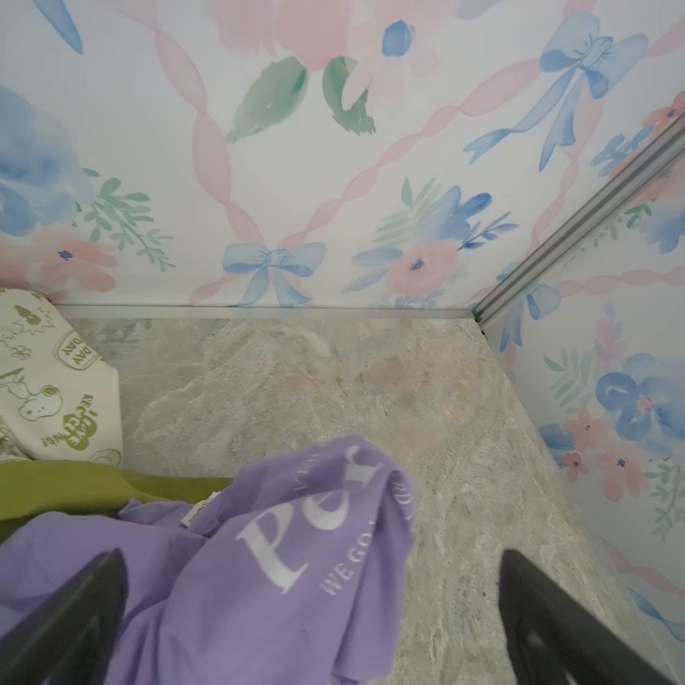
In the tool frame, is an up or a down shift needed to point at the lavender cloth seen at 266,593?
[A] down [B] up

[A] down

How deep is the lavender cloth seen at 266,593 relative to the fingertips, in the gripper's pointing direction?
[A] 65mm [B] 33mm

[A] 65mm

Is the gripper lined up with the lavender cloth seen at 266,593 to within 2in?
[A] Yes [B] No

[B] No

